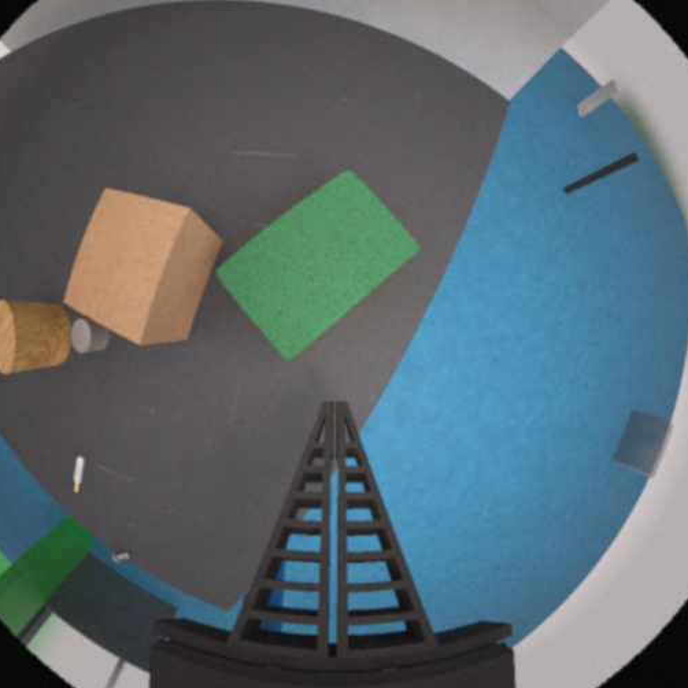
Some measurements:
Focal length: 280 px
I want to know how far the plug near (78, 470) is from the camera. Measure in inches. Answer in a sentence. The depth of the plug near (78, 470) is 5.7 inches.
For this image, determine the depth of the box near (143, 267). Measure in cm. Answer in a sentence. In this image, the depth of the box near (143, 267) is roughly 10.2 centimeters.
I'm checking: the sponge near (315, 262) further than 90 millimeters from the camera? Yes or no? yes
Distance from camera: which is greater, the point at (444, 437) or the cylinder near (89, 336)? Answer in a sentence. Of the point at (444, 437) and the cylinder near (89, 336), the camera is farther from the point at (444, 437).
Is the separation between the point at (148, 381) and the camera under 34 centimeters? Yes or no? yes
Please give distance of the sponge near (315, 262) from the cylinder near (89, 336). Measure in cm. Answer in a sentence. In the real scene, the sponge near (315, 262) and the cylinder near (89, 336) are separated by 16.2 centimeters, point to point.
